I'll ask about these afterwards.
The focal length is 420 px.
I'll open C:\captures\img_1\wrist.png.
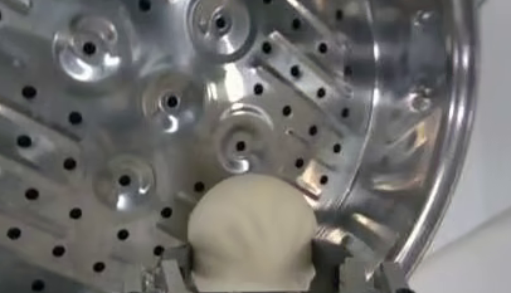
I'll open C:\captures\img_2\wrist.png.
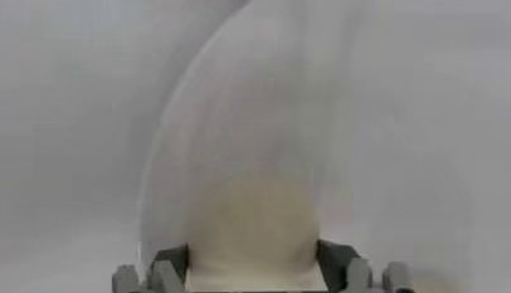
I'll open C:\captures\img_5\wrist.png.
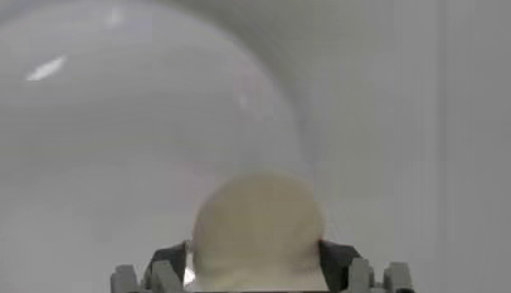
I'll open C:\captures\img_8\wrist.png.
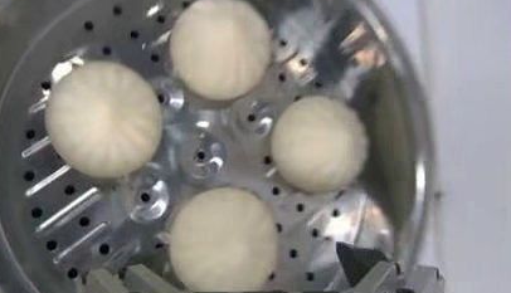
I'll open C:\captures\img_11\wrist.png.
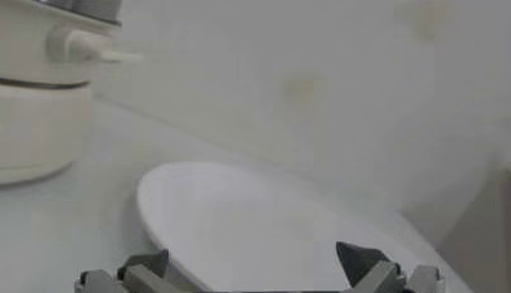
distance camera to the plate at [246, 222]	44 cm
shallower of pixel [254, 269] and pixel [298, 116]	pixel [254, 269]
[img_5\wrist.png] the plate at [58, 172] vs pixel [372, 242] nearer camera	the plate at [58, 172]
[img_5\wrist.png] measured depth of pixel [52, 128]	32 cm
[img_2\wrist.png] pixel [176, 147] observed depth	22 cm
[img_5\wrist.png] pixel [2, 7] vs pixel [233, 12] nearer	pixel [2, 7]
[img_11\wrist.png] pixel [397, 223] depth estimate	69 cm
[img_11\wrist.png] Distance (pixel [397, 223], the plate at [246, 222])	36 cm
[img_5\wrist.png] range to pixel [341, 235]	43 cm
